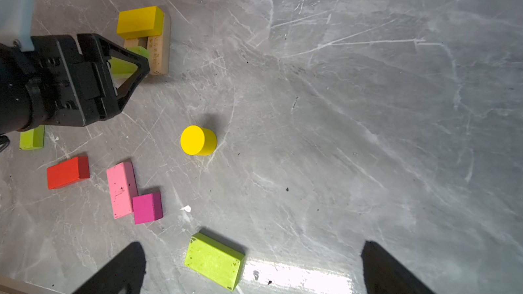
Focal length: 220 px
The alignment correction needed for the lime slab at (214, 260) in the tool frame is 0.038 m to the left and 0.132 m down.
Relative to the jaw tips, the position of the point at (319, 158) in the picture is higher.
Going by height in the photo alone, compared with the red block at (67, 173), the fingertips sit lower.
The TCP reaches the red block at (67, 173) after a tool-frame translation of 0.255 m to the left, 0.104 m down and 0.188 m forward.
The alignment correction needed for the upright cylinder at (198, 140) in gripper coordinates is 0.056 m to the left and 0.030 m down.
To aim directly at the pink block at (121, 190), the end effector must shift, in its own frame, down.
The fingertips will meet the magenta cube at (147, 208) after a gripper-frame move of 0.122 m to the left, 0.110 m down and 0.134 m forward.
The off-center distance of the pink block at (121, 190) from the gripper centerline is 0.162 m to the left.
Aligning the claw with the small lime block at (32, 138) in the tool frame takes 0.333 m to the left and 0.079 m down.
